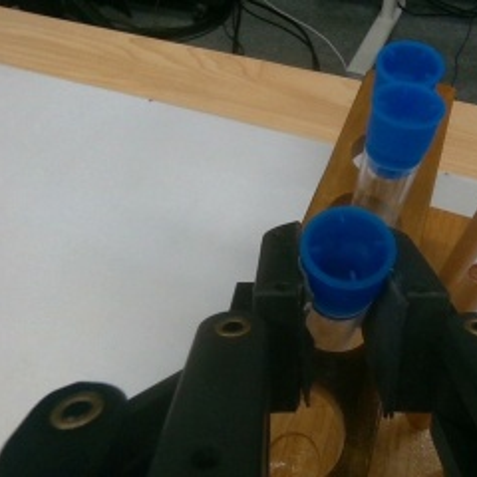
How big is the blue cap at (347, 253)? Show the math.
Physical span: about 2.2 cm
Opposite edges: (347, 207), (347, 317)
Span in the image = 317 - 207 = 110 px
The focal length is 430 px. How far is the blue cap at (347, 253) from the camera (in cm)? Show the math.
Depth = focal length * physical span / span in the image = 430 * 2.2 / 110 = 8.6 cm
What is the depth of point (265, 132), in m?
0.275
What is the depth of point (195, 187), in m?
0.249
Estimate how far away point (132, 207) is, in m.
0.241
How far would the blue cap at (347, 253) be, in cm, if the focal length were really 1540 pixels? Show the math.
Depth = focal length * physical span / span in the image = 1540 * 2.2 / 110 = 30.8 cm
